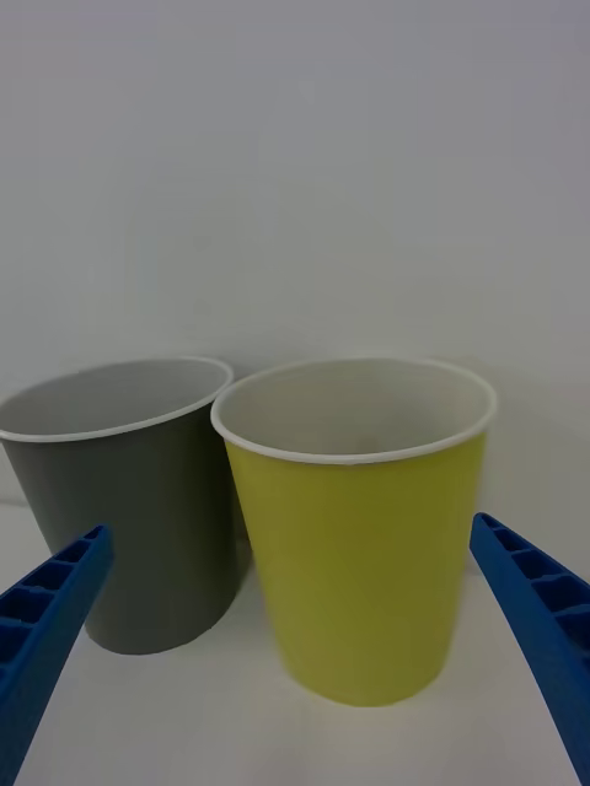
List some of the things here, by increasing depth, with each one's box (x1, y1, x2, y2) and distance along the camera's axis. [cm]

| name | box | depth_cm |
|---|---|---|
| yellow paper cup | [211, 357, 497, 706] | 27.6 |
| dark gray paper cup | [0, 357, 238, 653] | 35.2 |

